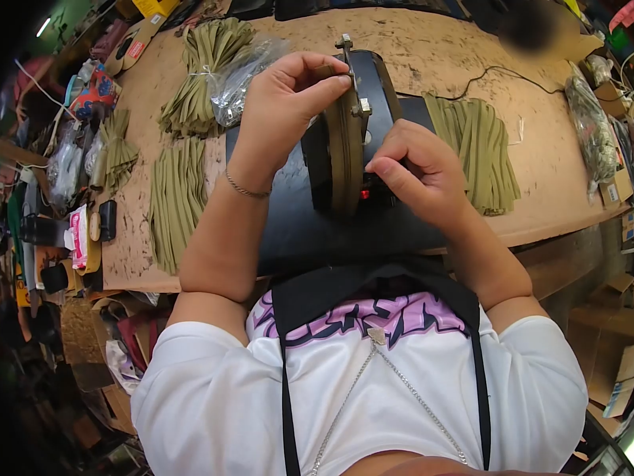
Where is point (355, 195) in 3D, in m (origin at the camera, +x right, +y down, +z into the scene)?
(0.044, -0.048, 0.275)

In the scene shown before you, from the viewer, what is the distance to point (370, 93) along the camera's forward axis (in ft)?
0.826

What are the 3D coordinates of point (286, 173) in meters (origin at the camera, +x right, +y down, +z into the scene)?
(-0.055, -0.112, 0.415)

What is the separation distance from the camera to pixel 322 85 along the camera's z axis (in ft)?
0.586

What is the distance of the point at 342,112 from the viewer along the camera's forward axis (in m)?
0.213

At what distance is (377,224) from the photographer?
38.5cm

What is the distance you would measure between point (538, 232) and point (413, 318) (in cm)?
45.3

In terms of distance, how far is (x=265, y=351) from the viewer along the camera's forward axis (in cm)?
20.5

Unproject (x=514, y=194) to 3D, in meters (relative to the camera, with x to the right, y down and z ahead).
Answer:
(0.412, -0.093, 0.383)

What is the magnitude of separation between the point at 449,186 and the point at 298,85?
172mm

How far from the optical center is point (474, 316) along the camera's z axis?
0.697ft

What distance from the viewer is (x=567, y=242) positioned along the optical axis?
53.8 centimetres

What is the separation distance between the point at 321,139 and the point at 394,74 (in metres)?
0.345

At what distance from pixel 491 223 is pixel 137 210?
2.594 feet

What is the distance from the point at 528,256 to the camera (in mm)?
574

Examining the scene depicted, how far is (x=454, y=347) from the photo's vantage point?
187 millimetres

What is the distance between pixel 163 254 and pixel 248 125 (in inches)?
15.70
